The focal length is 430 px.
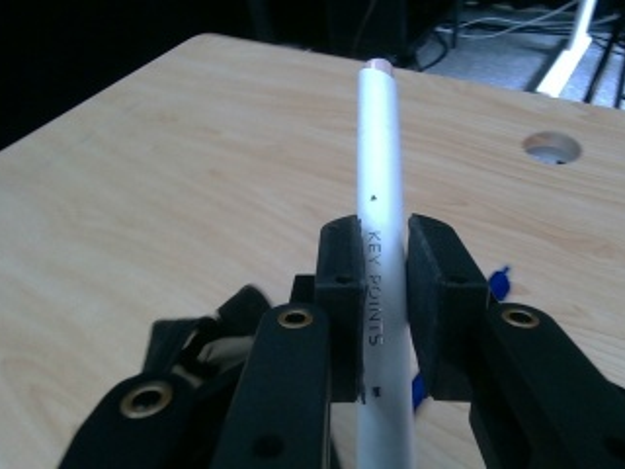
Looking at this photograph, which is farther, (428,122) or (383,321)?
(428,122)

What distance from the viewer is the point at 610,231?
0.982ft

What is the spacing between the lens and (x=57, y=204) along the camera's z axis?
0.431m

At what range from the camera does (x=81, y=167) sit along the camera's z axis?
18.49 inches

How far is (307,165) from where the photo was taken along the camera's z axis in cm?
41.0

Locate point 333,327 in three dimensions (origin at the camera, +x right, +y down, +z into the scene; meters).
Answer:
(0.004, 0.017, 0.079)

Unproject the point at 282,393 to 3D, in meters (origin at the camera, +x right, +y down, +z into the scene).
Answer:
(-0.004, 0.021, 0.057)

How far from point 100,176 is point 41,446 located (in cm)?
26.9

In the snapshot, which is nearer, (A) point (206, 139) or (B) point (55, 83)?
(A) point (206, 139)

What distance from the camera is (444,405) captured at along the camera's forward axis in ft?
0.784

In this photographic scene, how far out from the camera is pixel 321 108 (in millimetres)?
475

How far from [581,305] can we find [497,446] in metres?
0.248

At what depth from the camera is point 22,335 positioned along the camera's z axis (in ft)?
1.072

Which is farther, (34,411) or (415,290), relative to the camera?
(34,411)

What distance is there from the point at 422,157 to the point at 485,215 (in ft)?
0.296

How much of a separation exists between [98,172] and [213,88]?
0.178 meters

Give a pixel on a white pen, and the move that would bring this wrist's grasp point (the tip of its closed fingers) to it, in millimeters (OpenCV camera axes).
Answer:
(383, 235), offset (2, -8, -6)

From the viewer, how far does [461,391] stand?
8.0cm
